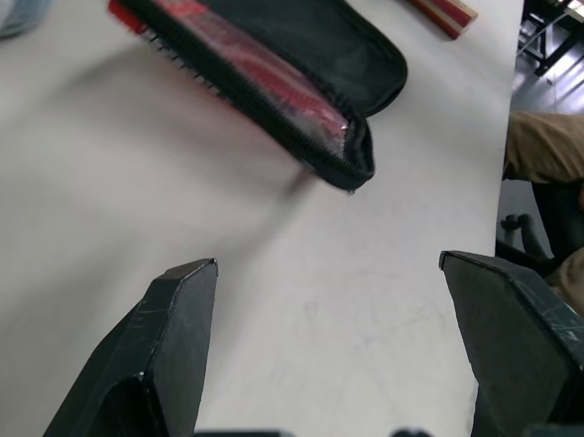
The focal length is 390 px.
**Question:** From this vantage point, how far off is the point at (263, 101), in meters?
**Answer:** 0.140 meters

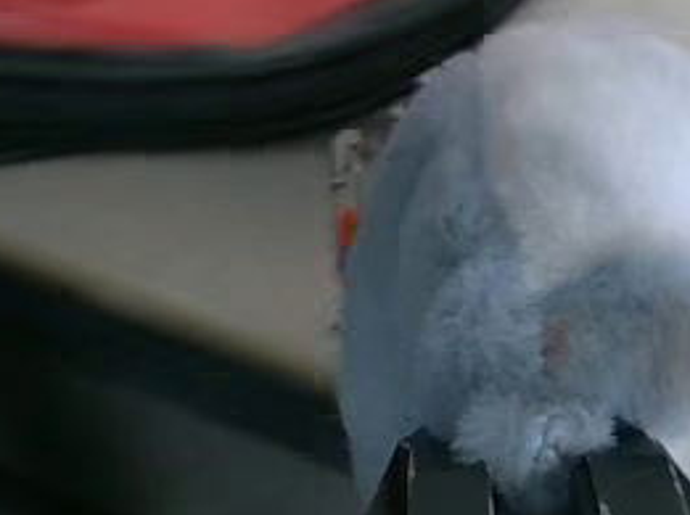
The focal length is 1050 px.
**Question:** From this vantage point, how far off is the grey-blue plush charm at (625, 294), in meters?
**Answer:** 0.086 meters

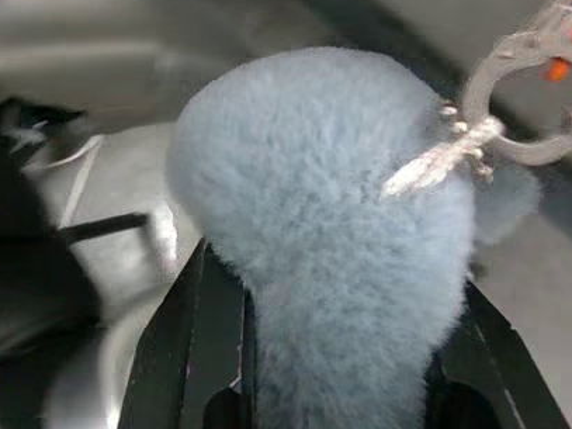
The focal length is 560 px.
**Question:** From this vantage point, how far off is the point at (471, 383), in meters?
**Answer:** 0.066 meters

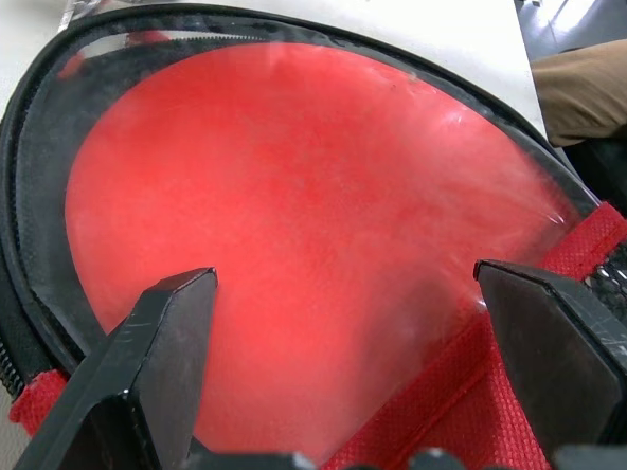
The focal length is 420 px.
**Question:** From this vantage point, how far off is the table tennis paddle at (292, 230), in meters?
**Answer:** 0.125 meters

